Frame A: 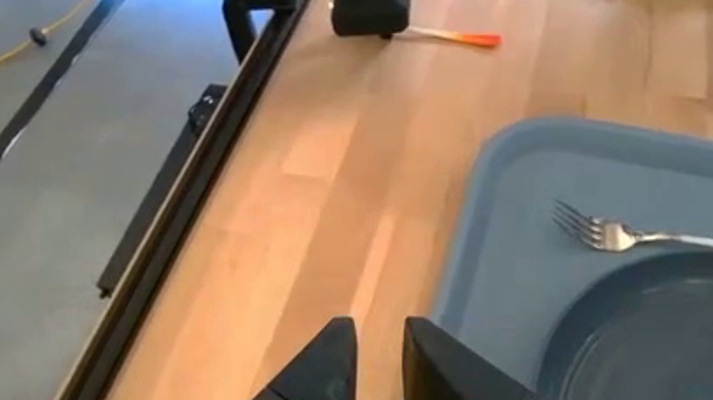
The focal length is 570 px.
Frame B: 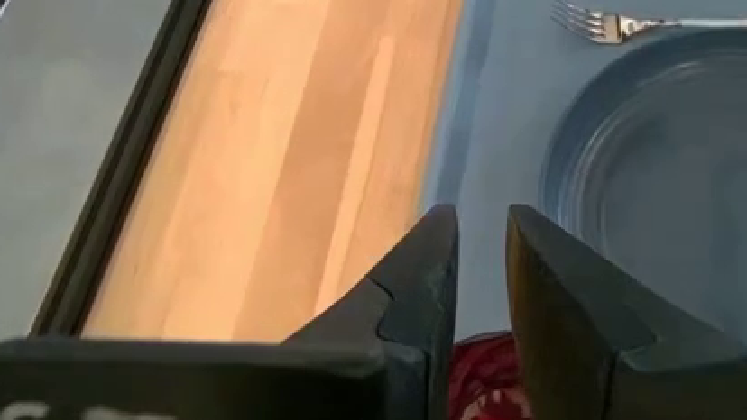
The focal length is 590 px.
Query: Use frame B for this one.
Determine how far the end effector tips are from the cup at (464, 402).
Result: 14.5 centimetres
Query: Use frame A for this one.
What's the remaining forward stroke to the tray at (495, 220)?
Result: 32.7 centimetres
